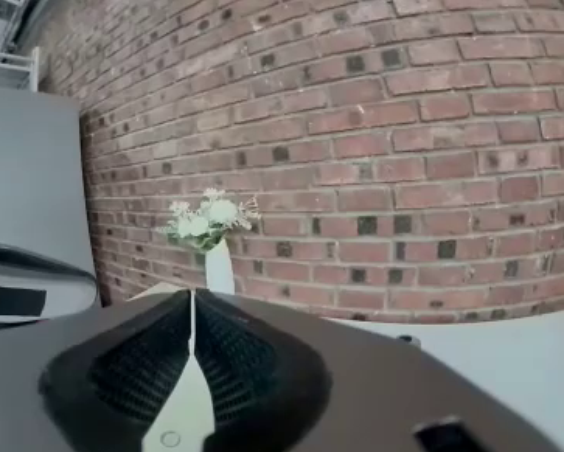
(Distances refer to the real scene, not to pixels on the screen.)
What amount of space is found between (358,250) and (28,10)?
8.518 ft

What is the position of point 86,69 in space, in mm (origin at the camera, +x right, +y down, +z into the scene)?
(-818, -674, 625)

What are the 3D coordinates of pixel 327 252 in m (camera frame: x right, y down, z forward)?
(0.106, 0.062, 0.586)

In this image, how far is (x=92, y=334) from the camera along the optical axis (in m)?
0.055

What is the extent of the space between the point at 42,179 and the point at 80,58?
650 mm

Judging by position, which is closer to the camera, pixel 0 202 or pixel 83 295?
pixel 83 295

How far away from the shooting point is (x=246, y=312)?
9.2cm

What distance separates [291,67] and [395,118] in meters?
0.259

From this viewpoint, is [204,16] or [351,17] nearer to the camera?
[351,17]

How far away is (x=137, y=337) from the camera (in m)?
0.065

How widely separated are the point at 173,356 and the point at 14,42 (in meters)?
2.632

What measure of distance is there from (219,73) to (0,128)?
28.97 inches

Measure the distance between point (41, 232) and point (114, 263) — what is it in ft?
1.096

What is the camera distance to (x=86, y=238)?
0.726m

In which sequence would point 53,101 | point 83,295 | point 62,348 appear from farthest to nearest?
point 53,101, point 83,295, point 62,348

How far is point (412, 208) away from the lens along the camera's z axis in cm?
51.6

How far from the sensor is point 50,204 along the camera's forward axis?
55.8cm

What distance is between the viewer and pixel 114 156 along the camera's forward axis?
69.0 centimetres

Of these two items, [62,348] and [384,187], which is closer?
[62,348]

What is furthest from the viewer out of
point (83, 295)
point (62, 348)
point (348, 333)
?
point (83, 295)

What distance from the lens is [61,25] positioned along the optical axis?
0.591m

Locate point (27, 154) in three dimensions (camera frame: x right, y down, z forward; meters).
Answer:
(-0.815, -0.197, 0.443)

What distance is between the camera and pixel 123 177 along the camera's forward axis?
70.1cm
